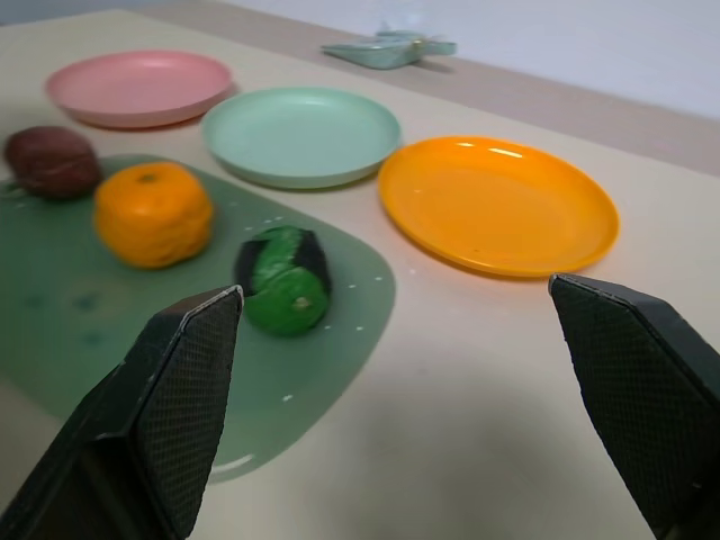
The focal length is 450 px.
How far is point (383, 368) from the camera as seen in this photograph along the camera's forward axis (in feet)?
0.82

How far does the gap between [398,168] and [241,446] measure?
0.899 feet

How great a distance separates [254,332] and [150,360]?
199 millimetres

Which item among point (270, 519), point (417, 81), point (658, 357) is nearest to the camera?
point (658, 357)

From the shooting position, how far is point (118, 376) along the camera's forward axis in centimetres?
6.2

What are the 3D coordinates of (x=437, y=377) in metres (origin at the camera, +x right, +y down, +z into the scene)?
(0.046, 0.061, 0.249)

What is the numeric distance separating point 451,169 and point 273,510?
1.077 feet

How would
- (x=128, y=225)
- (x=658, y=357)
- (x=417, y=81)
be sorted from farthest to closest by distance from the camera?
(x=417, y=81) > (x=128, y=225) > (x=658, y=357)

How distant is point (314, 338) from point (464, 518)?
0.12m

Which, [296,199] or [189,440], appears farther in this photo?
[296,199]

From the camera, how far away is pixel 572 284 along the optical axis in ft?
0.30

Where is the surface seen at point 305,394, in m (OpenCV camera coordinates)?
(-0.026, 0.066, 0.234)

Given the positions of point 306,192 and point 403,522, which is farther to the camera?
point 306,192

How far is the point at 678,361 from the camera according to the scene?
63 mm

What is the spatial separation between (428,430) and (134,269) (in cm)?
21.1

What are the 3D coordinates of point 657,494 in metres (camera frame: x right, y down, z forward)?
(0.047, 0.035, 0.068)

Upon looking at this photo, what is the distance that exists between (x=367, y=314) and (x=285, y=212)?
4.79 inches

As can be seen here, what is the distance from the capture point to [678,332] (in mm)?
68

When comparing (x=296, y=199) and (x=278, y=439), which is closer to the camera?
(x=278, y=439)

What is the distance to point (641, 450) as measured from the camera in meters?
0.07

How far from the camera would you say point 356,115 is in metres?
0.48

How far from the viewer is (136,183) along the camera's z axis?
0.878ft

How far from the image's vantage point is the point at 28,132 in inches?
12.31
